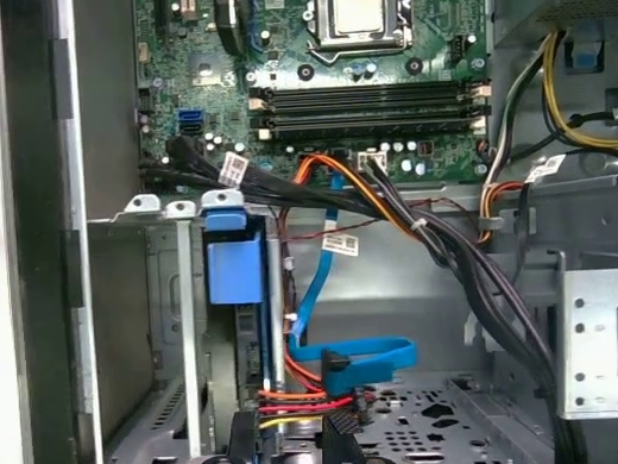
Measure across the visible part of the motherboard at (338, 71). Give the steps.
Physical span ≈ 24.5 cm
Edge pixels: (138, 71), (487, 71)
Apparent span = 487 − 138 = 349 px
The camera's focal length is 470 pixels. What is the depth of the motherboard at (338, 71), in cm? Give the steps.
Depth = focal length × physical span ÷ apparent span = 470 × 24.5 ÷ 349 = 33.0 cm
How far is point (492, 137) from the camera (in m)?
0.330
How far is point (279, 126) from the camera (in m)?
0.321
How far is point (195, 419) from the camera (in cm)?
20.8
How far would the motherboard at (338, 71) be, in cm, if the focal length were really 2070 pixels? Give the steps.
Depth = focal length × physical span ÷ apparent span = 2070 × 24.5 ÷ 349 = 145.3 cm
